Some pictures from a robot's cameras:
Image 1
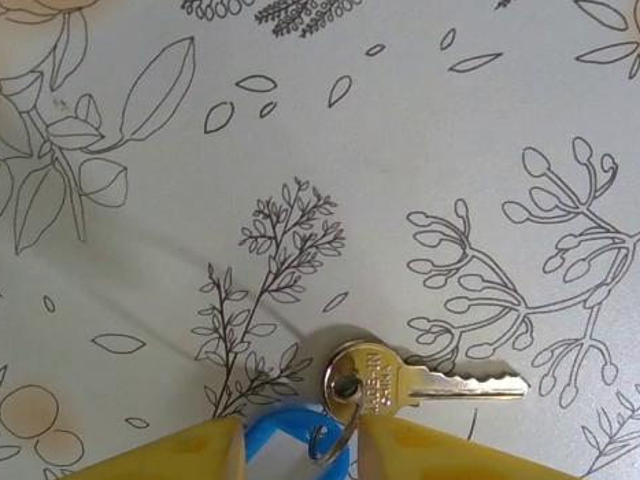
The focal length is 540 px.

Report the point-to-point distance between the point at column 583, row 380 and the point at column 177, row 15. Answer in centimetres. 10.4 centimeters
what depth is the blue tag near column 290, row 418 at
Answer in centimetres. 10.5 centimeters
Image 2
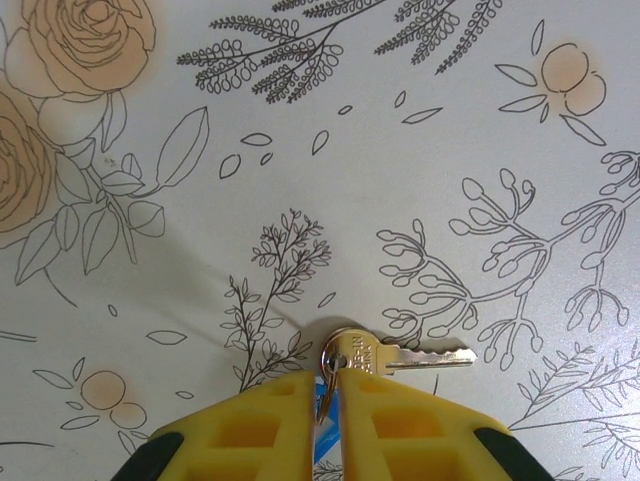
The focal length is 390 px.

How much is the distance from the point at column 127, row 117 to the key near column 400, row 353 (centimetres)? 8.8 centimeters
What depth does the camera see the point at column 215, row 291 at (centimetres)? 9.8 centimeters
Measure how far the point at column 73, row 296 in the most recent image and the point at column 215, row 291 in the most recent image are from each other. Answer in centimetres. 3.6 centimeters
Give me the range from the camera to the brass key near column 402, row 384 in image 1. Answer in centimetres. 10.6 centimeters
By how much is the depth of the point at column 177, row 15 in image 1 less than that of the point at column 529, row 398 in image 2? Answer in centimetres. 2.1 centimeters
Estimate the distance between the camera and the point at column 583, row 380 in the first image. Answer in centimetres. 11.1 centimeters
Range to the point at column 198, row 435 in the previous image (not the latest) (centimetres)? 8.2 centimeters
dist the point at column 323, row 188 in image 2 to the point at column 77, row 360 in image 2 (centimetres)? 7.9 centimeters
